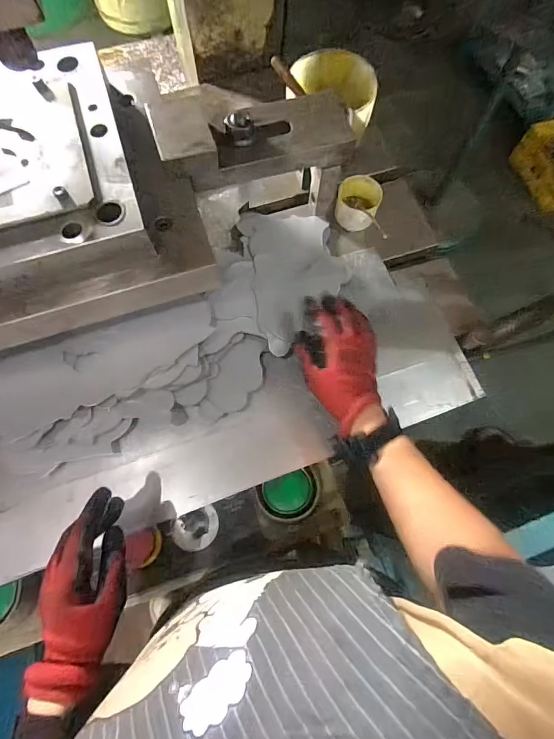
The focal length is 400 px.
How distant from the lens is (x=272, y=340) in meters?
0.534

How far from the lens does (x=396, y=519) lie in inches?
16.12

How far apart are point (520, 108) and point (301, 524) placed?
6.780 feet

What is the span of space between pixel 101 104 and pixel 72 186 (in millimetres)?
122

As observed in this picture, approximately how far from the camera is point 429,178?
5.943 ft

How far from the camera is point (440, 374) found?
569 mm

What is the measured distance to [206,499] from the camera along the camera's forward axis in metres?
0.513

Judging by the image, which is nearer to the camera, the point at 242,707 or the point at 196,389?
the point at 242,707

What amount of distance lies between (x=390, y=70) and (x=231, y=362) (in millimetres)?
1812

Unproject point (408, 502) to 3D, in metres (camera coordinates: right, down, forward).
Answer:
(0.133, 0.134, 0.400)

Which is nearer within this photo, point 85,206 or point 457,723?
point 457,723

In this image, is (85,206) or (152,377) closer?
(85,206)

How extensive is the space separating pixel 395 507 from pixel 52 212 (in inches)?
18.13

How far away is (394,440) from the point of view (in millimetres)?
422

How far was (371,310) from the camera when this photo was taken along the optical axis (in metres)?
0.604

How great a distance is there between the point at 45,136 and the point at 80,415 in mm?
317

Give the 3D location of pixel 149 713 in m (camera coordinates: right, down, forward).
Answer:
(-0.072, 0.195, 0.224)

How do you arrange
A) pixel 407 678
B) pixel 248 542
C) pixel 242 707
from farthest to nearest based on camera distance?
1. pixel 248 542
2. pixel 242 707
3. pixel 407 678

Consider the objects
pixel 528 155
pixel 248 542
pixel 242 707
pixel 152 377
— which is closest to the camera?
pixel 242 707

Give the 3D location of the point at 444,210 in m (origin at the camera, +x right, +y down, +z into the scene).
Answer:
(0.772, -0.731, 1.825)

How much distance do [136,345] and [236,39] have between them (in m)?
0.581

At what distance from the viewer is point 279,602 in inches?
10.16

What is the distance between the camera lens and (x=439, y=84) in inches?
64.41
